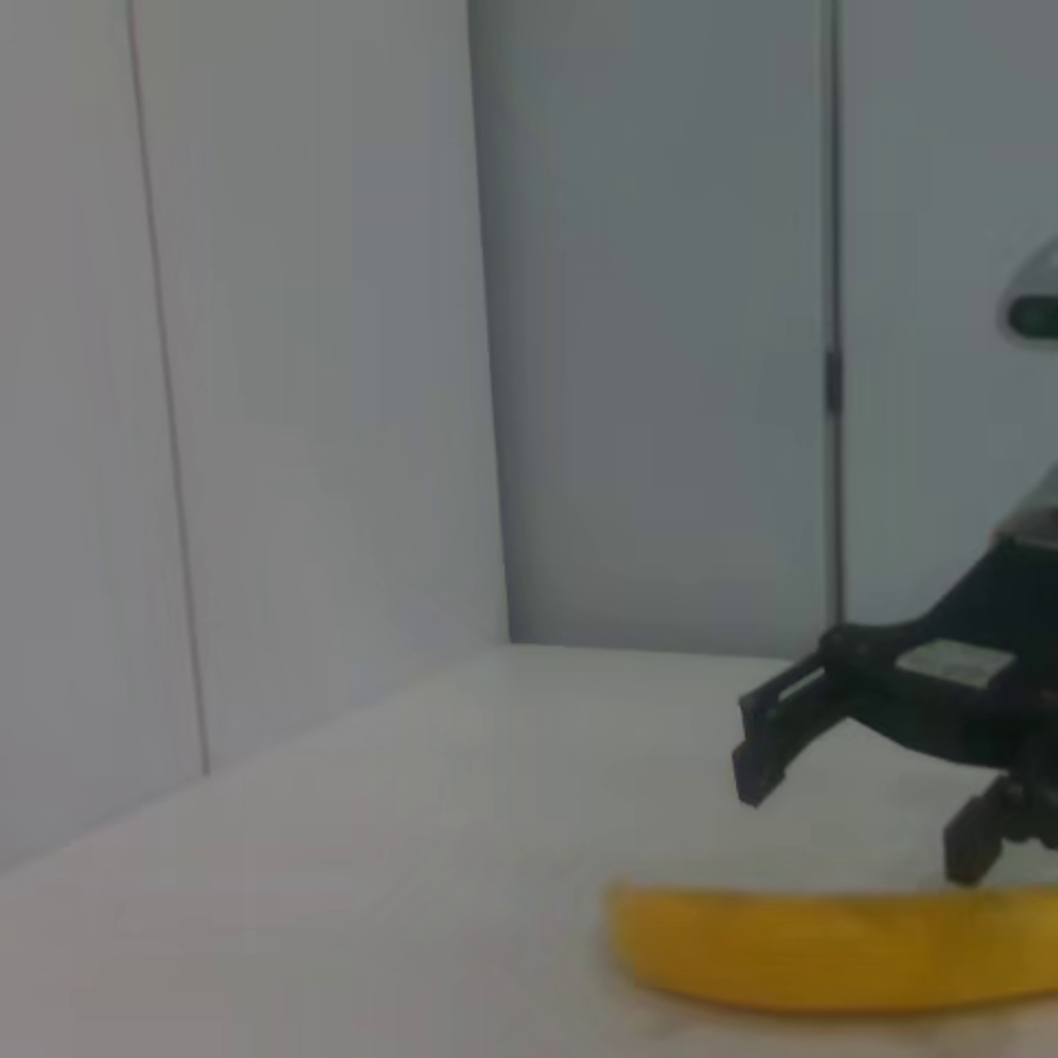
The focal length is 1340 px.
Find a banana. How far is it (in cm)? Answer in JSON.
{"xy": [829, 948], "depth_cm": 43.3}
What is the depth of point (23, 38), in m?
0.63
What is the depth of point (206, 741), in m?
0.75
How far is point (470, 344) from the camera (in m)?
0.99
